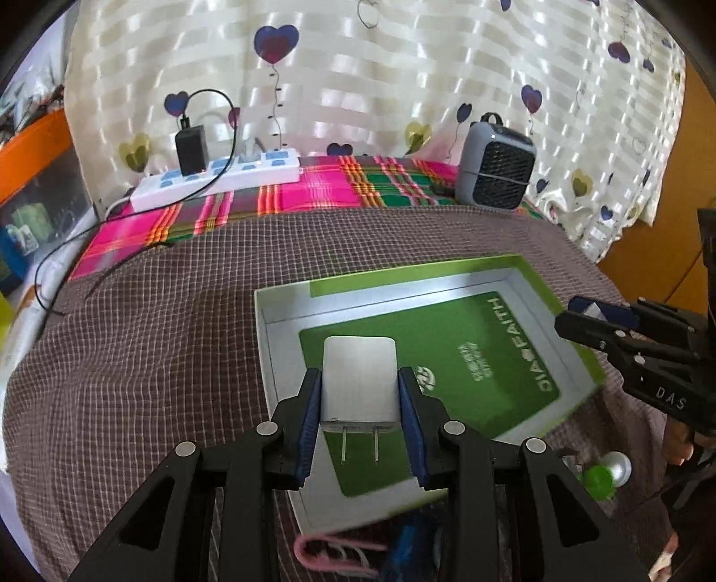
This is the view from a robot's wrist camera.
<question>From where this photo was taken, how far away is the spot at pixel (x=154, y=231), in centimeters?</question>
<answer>25.6</answer>
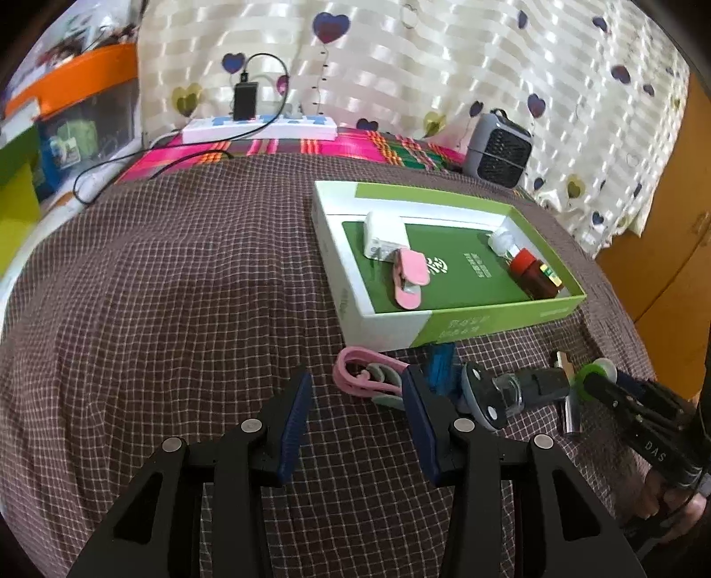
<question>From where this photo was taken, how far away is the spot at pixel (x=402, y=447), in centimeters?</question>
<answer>12.5</answer>
